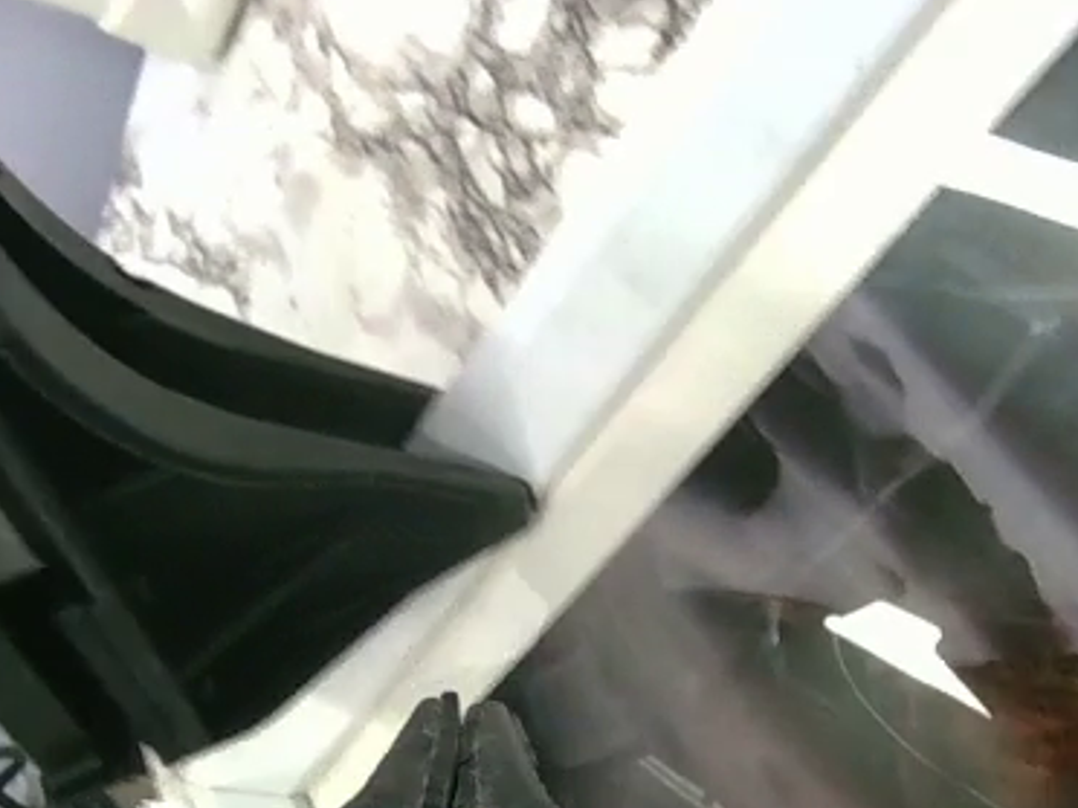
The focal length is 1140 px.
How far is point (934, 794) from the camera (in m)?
0.209
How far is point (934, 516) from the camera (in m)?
0.211
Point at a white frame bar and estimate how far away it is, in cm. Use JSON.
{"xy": [893, 10], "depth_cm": 17.9}
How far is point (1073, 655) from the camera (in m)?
0.190
